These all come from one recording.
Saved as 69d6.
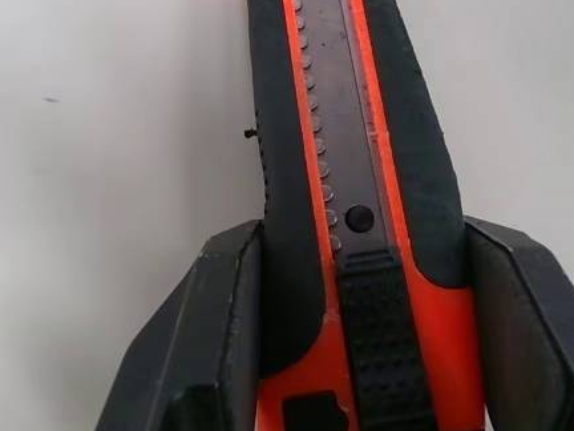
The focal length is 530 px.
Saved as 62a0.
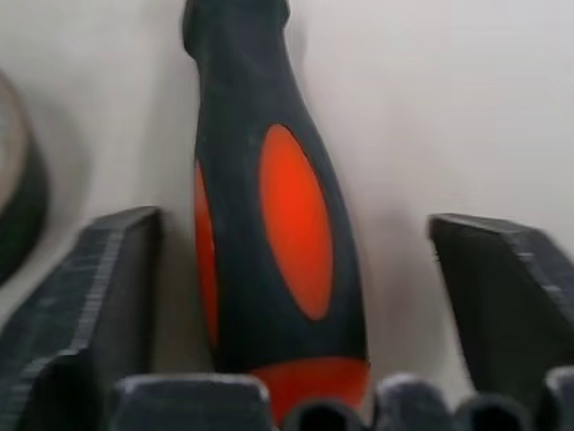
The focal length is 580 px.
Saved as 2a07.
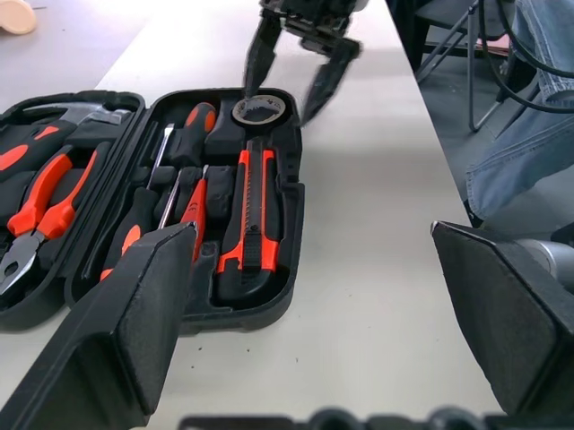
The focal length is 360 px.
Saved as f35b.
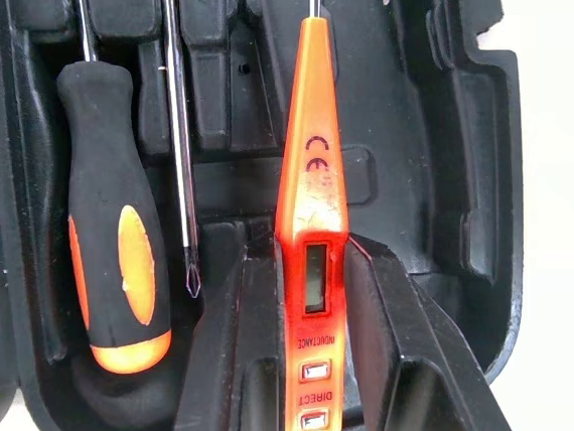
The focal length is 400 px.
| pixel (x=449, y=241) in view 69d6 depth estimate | 0.086 m |
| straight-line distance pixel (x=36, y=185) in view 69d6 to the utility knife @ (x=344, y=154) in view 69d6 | 0.062 m |
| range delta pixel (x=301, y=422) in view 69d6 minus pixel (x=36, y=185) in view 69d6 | -0.028 m |
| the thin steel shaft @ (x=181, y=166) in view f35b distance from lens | 0.109 m |
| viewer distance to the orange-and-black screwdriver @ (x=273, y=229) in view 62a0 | 0.089 m |
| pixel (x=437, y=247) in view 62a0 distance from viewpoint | 0.105 m |
